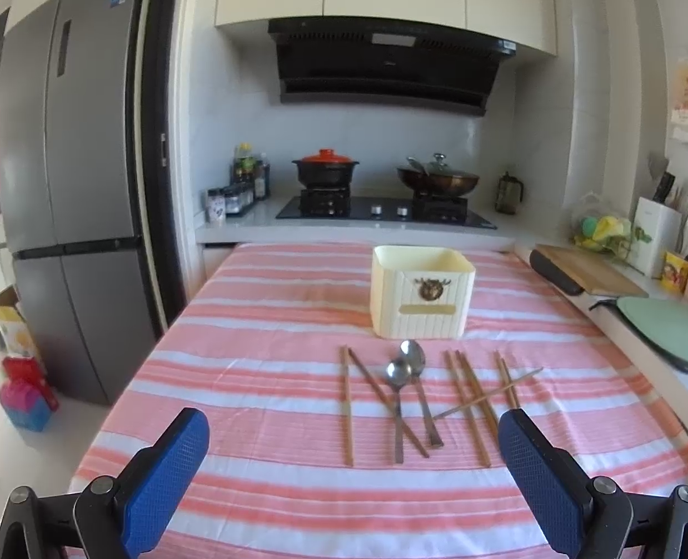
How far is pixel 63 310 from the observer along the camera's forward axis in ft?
3.520

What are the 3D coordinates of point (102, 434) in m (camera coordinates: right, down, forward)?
(-0.316, 0.190, 0.329)

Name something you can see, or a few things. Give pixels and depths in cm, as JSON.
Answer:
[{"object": "striped tablecloth", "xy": [267, 479], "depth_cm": 30.6}, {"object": "cream utensil holder", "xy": [422, 297], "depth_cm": 53.7}, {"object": "fridge", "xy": [72, 213], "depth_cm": 92.2}]

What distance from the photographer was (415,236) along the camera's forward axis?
40.50 inches

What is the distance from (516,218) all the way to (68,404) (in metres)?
2.329

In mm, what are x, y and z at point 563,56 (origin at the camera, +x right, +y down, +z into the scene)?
(806, -870, 893)

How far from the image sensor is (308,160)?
1.182m

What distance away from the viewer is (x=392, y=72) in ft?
3.941

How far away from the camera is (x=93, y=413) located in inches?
48.14

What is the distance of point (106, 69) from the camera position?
2.430 feet

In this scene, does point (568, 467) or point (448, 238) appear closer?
point (568, 467)

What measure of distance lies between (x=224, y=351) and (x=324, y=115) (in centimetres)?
124.0

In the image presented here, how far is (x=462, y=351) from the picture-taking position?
0.535 m

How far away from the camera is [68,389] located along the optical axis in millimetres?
1245

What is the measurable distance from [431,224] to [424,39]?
71.3 centimetres

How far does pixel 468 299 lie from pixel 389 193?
3.599 ft

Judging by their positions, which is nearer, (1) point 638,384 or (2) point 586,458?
(2) point 586,458

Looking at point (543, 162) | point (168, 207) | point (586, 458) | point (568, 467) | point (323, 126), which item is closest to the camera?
point (568, 467)
